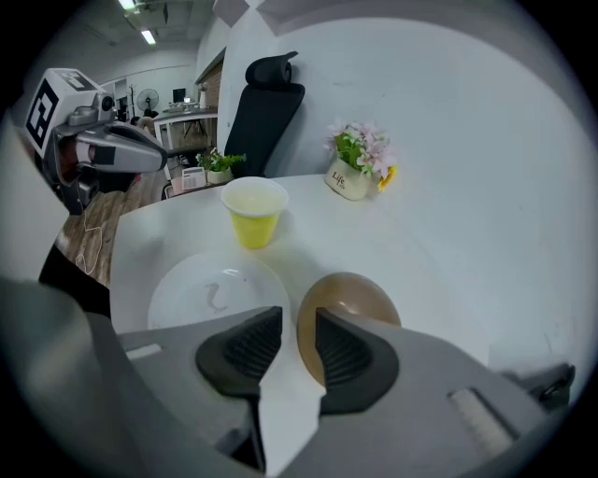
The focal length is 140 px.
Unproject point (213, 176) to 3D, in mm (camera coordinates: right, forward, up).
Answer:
(-424, 588, 296)

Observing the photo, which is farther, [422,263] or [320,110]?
[320,110]

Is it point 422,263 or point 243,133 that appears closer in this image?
point 422,263

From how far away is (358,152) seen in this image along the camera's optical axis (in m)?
0.266

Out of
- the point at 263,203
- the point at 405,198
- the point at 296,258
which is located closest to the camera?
the point at 263,203

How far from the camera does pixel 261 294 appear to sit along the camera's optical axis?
15.2cm

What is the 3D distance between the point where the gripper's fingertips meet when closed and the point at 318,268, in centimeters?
10.0

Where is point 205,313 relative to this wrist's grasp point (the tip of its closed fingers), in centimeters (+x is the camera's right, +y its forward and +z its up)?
(-9.4, 1.5, -2.6)

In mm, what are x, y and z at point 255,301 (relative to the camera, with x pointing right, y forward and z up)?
(-51, 146, -71)

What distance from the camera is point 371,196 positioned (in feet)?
1.321

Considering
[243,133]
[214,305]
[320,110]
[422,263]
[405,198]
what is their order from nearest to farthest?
[214,305], [422,263], [405,198], [320,110], [243,133]

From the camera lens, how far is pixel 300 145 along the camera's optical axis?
0.554m

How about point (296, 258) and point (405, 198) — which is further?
point (405, 198)

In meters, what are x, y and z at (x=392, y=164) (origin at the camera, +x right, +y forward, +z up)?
(0.197, 0.252, 0.158)

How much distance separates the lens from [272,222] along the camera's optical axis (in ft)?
0.519

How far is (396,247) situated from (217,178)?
2.508 feet

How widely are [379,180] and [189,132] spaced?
14.339ft

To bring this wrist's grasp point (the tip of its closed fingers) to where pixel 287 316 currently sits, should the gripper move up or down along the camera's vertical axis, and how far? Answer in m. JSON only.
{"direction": "down", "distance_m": 0.035}

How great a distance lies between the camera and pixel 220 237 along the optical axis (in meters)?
0.189

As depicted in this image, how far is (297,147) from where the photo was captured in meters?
0.571

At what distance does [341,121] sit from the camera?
28.8cm

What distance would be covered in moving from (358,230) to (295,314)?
0.702ft

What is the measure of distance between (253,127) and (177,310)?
0.730 metres

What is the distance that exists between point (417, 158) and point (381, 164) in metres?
0.139

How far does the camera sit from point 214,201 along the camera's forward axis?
0.231 m

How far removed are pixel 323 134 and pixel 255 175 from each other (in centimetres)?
33.4

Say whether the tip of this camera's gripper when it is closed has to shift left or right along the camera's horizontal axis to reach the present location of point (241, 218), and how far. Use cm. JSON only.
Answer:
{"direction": "left", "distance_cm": 5.4}
